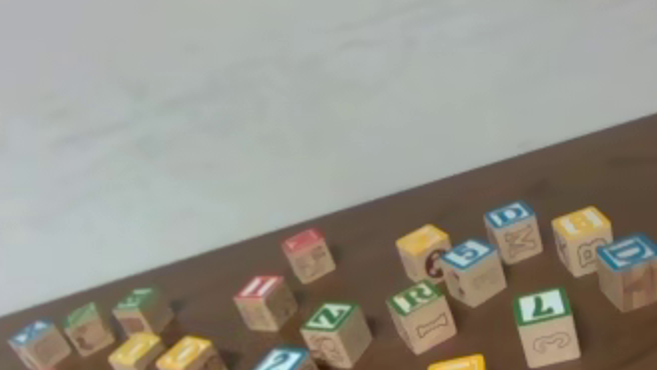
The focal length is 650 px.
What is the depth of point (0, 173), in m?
0.588
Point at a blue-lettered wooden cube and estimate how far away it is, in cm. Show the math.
Location: (632, 257)
Opposite edges: (621, 239), (643, 305)
Apparent size = sqrt((643 - 621)**2 + (305 - 239)**2) = 70 px
Physical size ~ 4.1 cm
Depth = focal length * physical size / apparent size = 650 * 4.1 / 70 = 38.1 cm
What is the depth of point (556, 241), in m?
0.469
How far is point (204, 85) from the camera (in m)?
0.565
